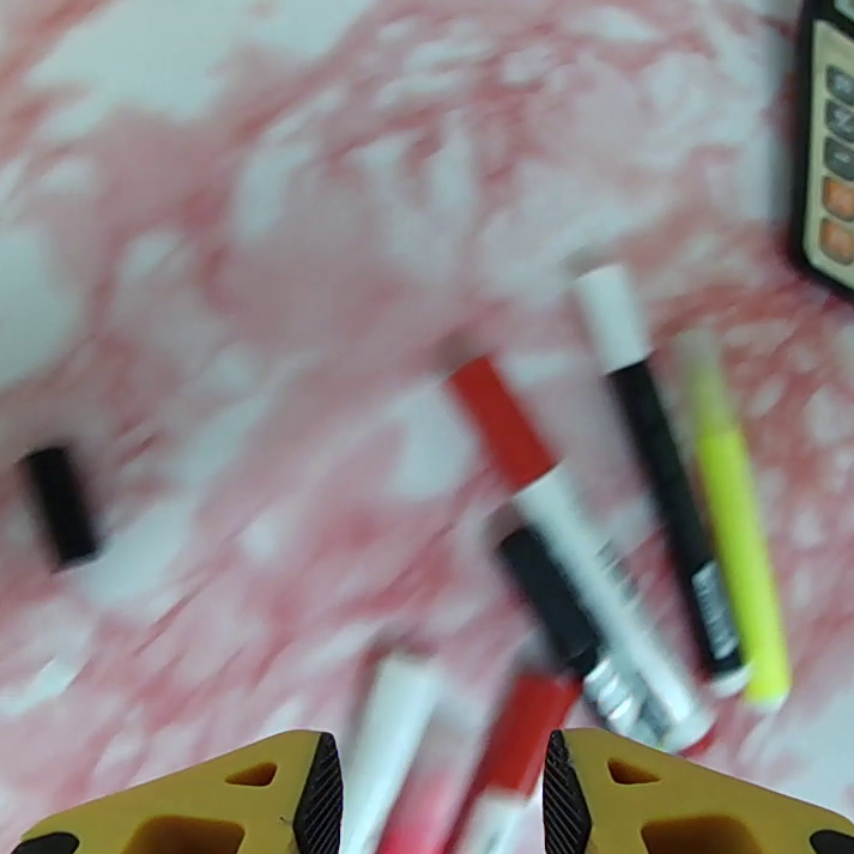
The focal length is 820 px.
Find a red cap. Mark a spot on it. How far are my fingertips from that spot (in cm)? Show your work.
Where the fingertips would meet: at (395, 735), depth ≈ 9.2 cm
Red cap: at (501, 421), depth ≈ 23.1 cm
Ahead = object depth - fingertip depth = 23.1 - 9.2 = 13.9 cm
Right of the fingertips ≈ 2.3 cm
Down from the fingertips ≈ -2.9 cm
Straight-line distance = √(ahead² + right² + down²) = √(13.9² + 2.3² + (-2.9)²) = 14.4 cm
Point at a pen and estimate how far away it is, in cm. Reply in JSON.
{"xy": [607, 297], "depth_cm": 24.8}
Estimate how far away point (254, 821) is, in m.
0.069
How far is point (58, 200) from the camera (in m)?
0.213
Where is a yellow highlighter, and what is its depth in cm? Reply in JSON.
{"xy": [719, 434], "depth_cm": 25.1}
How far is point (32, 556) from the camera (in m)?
0.191
